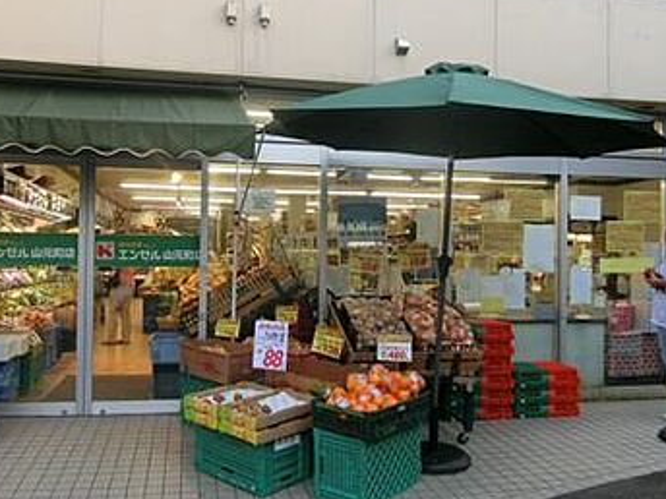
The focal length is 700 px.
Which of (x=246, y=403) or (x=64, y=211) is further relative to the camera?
(x=64, y=211)

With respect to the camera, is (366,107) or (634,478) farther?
(634,478)

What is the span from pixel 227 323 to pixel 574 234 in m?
4.08

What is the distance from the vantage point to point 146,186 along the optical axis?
23.5 feet

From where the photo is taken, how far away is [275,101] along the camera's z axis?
24.1ft

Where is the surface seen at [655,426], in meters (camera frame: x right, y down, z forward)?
(3.13, 1.73, 6.97)

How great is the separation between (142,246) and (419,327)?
9.42 feet

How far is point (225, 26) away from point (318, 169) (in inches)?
67.1

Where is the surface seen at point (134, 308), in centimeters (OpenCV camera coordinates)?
(-203, 60, 710)

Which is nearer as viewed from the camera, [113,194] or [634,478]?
[634,478]

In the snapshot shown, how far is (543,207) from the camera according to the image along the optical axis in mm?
8059

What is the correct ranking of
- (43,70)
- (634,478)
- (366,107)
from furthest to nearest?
(43,70) > (634,478) > (366,107)

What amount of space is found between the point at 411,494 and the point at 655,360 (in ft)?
15.5

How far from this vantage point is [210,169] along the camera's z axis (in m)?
7.25

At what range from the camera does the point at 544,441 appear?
20.8ft

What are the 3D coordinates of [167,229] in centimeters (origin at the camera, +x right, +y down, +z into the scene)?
(-169, -21, 714)

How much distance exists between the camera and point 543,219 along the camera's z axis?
8.05 m

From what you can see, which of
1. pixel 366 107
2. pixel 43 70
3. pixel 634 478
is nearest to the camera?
pixel 366 107

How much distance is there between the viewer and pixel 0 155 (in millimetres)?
6709

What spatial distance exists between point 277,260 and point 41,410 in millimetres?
2789

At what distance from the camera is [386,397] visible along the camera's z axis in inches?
190

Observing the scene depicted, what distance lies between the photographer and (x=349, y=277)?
7.52 meters

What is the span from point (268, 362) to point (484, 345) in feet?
7.94
